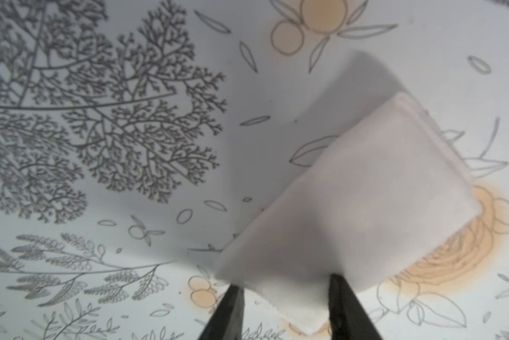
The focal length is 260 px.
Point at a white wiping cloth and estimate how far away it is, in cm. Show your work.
Location: (382, 199)
Endpoints: (256, 292), (449, 145)
Size in the image = sqrt((449 - 256)^2 + (292 - 145)^2) = 243 px
True size: about 8.3 cm
Distance = focal length * true size / size in the image = 260 * 8.3 / 243 = 8.9 cm
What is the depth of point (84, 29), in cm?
7.1
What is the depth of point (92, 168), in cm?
8.7
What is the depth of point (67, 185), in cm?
9.0
